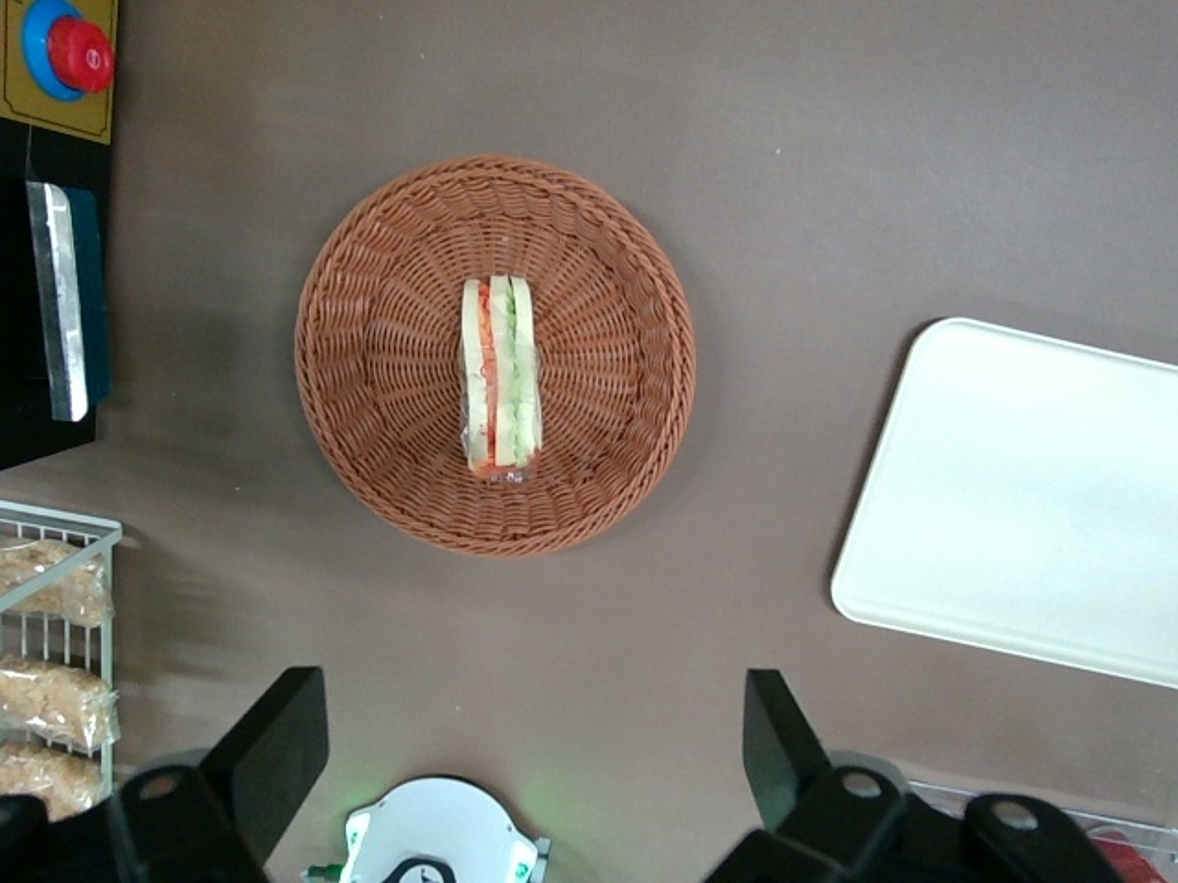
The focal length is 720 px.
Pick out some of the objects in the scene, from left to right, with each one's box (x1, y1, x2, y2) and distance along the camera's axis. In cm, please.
- white wire rack: [0, 500, 123, 797]; 65.3 cm
- packaged bread: [0, 655, 118, 751]; 62.8 cm
- packaged bread: [0, 743, 103, 820]; 64.7 cm
- packaged bread: [0, 537, 112, 627]; 61.2 cm
- red emergency stop button: [48, 17, 114, 94]; 46.9 cm
- brown wicker basket: [296, 156, 696, 556]; 55.5 cm
- wrapped sandwich: [462, 276, 543, 482]; 46.8 cm
- white tray: [832, 318, 1178, 688]; 58.3 cm

